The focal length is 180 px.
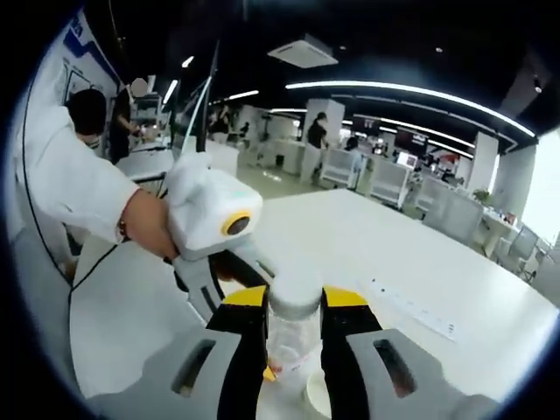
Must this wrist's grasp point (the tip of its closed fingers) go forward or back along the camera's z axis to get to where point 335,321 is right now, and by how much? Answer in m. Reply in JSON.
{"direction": "back", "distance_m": 0.060}

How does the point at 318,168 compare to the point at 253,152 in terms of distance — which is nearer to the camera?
the point at 318,168

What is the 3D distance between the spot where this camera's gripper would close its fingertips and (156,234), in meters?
0.150

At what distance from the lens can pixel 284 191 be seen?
3230 millimetres

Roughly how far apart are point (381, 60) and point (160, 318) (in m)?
3.849

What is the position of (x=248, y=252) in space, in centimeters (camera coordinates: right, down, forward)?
(-4.3, 5.0, 18.3)

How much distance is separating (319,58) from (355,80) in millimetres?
1389

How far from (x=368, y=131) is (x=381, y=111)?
8.028 ft

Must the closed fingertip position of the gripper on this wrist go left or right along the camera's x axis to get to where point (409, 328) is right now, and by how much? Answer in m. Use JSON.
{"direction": "right", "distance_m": 0.207}

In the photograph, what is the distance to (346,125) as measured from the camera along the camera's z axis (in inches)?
199.34

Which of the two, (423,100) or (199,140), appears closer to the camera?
(199,140)

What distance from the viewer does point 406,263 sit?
0.423 m

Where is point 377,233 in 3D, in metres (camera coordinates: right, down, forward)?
(0.296, 0.100, 0.578)

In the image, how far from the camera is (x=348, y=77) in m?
3.404

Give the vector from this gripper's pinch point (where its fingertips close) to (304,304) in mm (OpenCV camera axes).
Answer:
(-3, 2, -32)

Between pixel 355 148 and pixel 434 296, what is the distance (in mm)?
2850

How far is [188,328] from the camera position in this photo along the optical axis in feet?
0.637

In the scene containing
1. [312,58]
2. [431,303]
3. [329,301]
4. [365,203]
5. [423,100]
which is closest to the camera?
[329,301]

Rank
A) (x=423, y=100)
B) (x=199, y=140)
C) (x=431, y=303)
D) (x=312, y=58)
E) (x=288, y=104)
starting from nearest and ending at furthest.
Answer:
(x=431, y=303) → (x=199, y=140) → (x=312, y=58) → (x=423, y=100) → (x=288, y=104)

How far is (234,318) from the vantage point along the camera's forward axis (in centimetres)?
6.7

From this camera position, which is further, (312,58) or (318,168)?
(318,168)

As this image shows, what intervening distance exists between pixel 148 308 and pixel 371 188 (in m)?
2.625

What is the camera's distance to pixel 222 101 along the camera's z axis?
4521mm

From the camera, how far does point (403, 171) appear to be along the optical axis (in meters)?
2.083

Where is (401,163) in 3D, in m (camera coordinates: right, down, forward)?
(1.960, -0.721, 2.817)

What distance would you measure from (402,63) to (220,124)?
15.451 feet

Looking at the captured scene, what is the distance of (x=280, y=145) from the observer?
180.67 inches
